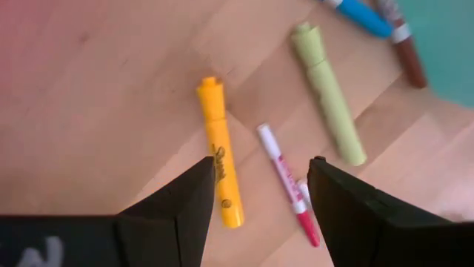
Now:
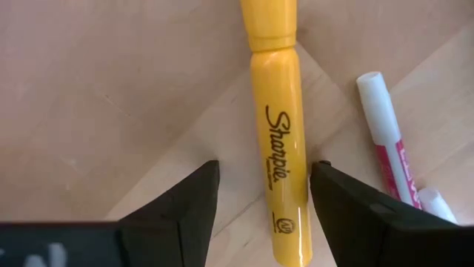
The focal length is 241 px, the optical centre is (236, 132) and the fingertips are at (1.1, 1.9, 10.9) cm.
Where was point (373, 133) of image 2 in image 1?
[268, 153]
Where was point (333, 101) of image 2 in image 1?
[247, 137]
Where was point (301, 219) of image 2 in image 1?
[235, 198]
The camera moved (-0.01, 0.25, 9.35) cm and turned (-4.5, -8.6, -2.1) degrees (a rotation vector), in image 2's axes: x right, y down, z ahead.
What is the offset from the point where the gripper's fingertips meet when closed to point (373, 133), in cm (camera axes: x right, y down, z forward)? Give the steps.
In image 1: (268, 153)
Lens distortion: small
With the camera's turn undone = (268, 153) rotated by (4.5, 8.6, 2.1) degrees = (305, 136)
Parallax in x = 305 - 373 = -68 px
Pixels from centre = 305 - 236 = 69 px
Depth = (focal length * move right - pixels from centre * move ahead) / parallax = (241 * (-0.01) - 69 * 9.35) / (-68) = (-2.41 - 645.15) / (-68) = -647.56 / (-68) = 9.5 cm
Right of the camera = (x - centre x) * depth / focal length = (373 - 236) * 9.5 / 241 = 5.4 cm
Down from the camera = (y - centre y) * depth / focal length = (133 - 132) * 9.5 / 241 = 0.0 cm
From the fingertips = (right, down, depth) - fingertips = (5.4, 0.0, 9.5) - (1.1, 1.9, 10.9) = (4.3, -1.9, -1.4) cm
Between the fingers? no
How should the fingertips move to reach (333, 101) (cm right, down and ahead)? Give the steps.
In image 1: (247, 137)
Lens distortion: small
With the camera's turn undone = (247, 137) rotated by (4.5, 8.6, 2.1) degrees = (284, 119)
Parallax in x = 284 - 333 = -49 px
Pixels from centre = 284 - 236 = 48 px
Depth = (focal length * move right - pixels from centre * move ahead) / parallax = (241 * (-0.01) - 48 * 9.35) / (-49) = (-2.41 - 448.8) / (-49) = -451.21 / (-49) = 9.2 cm
Right of the camera = (x - centre x) * depth / focal length = (333 - 236) * 9.2 / 241 = 3.7 cm
Down from the camera = (y - centre y) * depth / focal length = (101 - 132) * 9.2 / 241 = -1.2 cm
From the fingertips = (right, down, depth) - fingertips = (3.7, -1.2, 9.2) - (1.1, 1.9, 10.9) = (2.6, -3.1, -1.7) cm
Between the fingers? no
